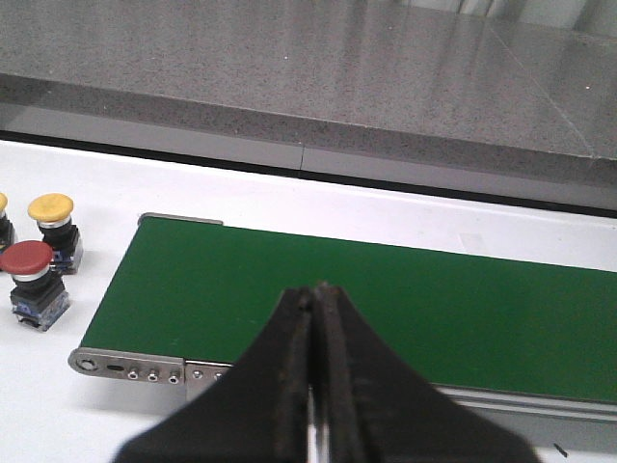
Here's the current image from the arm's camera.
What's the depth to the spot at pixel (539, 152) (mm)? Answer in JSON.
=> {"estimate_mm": 612}
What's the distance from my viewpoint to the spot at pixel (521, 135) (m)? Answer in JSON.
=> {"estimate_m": 0.637}
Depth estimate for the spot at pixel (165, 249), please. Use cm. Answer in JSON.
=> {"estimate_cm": 42.2}
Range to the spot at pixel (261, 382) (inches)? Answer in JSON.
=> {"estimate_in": 3.0}
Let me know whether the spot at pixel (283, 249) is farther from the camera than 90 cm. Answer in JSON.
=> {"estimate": false}
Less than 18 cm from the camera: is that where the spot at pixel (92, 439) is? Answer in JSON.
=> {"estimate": false}
